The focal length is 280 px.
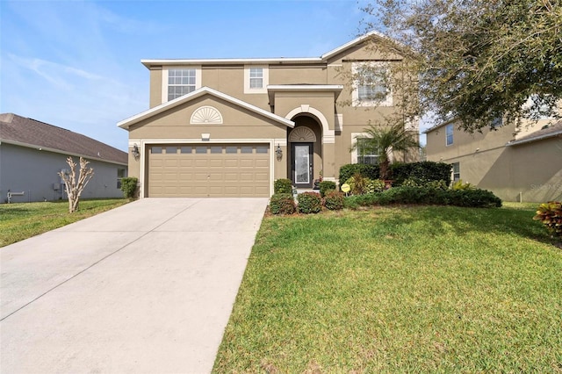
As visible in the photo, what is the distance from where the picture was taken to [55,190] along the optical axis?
17766 millimetres

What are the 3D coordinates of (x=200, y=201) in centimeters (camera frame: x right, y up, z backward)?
(-328, -59, -1159)

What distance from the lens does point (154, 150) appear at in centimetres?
1299

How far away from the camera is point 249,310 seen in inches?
137

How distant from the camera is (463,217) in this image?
24.4 feet

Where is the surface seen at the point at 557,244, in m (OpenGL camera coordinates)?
(5.39, -1.12, -5.54)

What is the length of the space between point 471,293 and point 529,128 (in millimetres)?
15969

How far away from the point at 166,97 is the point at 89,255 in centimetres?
1220

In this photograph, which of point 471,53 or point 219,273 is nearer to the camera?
point 219,273

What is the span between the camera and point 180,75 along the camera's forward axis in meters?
15.9

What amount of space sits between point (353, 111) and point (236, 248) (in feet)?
36.8

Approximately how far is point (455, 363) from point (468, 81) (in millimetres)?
4976

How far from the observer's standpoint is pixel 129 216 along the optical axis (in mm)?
9156

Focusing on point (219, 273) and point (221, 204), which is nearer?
point (219, 273)

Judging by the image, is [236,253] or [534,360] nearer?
[534,360]

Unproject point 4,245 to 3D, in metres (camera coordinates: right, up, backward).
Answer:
(-6.16, -1.30, -6.32)

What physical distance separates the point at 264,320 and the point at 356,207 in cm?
661

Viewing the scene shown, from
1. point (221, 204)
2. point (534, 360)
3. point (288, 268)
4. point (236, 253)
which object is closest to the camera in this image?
point (534, 360)

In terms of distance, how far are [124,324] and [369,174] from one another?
1134 centimetres

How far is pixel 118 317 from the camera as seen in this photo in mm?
3438

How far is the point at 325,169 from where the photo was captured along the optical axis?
1355cm

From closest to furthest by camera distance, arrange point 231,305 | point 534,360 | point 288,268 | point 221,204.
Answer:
point 534,360 → point 231,305 → point 288,268 → point 221,204

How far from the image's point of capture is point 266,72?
15.6m
